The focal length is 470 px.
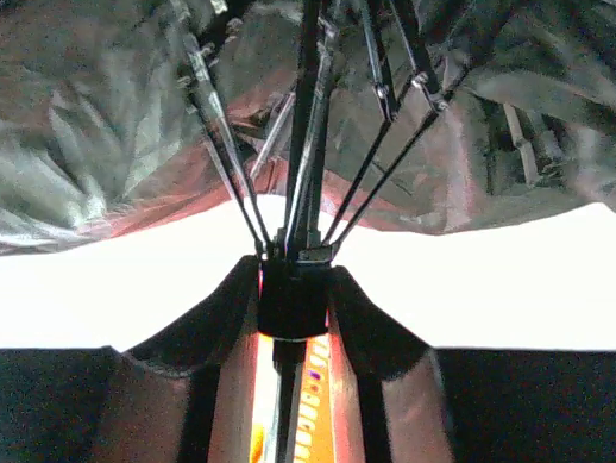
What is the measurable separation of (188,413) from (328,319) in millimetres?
83

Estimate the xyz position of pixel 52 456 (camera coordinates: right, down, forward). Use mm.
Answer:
(-17, 15, 31)

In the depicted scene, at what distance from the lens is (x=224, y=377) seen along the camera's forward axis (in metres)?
0.074

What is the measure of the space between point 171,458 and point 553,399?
0.045m

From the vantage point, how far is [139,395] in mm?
45

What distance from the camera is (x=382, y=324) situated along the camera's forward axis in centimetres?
9.5

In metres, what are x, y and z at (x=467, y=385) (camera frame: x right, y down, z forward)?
(0.012, 0.012, 0.035)

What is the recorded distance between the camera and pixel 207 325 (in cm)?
9.3

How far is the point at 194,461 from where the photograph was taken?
0.064 meters

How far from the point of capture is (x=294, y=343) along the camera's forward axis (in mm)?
131

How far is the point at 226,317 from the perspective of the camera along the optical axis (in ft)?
0.321

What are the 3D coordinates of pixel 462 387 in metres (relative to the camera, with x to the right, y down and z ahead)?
(0.012, 0.012, 0.036)

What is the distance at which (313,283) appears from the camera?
13.1 cm

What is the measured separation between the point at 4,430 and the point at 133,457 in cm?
1.8

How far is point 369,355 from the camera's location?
3.06 inches

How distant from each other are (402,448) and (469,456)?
21mm

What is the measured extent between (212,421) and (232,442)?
22 mm
